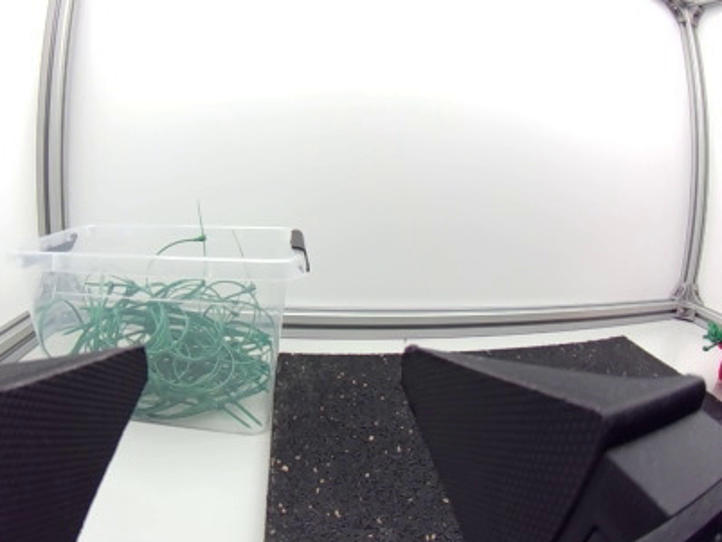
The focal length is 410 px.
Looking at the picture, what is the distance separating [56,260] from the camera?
274 mm

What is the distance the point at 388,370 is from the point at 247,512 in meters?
0.27

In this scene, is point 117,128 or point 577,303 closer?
point 117,128

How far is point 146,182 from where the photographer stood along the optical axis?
0.55 meters

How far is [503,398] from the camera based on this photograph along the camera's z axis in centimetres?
7.0

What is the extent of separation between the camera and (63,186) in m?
0.51

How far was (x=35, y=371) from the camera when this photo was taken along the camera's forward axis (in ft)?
0.17

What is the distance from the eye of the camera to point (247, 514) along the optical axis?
0.846 ft

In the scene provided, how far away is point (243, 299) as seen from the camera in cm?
31.2

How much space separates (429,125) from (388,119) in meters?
0.07

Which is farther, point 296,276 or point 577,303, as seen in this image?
point 577,303

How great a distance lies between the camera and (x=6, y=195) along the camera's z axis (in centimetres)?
39.4

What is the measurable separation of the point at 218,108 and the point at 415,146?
1.007ft

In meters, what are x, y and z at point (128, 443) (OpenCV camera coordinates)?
(-0.203, 0.164, 0.306)

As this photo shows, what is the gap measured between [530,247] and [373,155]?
1.077ft

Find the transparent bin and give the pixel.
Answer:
[166,319]

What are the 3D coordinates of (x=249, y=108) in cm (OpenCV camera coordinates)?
(-15.9, -24.2, 55.7)

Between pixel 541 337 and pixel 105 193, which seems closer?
pixel 105 193
